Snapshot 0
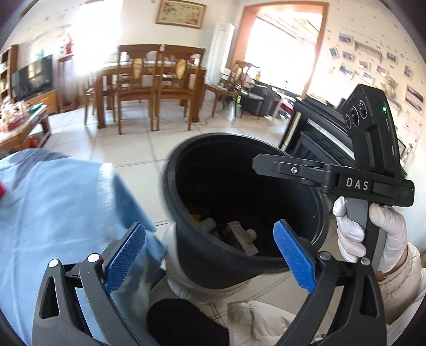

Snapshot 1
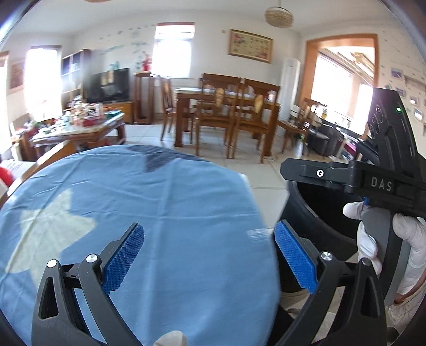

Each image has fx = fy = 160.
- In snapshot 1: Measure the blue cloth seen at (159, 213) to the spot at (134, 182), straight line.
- Approximately 0.09 m
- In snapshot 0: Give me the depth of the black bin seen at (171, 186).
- Approximately 0.19 m
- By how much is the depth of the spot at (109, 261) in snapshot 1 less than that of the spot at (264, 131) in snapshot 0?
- 2.45 m
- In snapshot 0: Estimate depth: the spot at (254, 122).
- Approximately 2.74 m
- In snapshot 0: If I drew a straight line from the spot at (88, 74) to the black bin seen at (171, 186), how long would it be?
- Approximately 2.38 m
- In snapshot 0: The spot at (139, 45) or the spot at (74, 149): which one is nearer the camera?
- The spot at (139, 45)
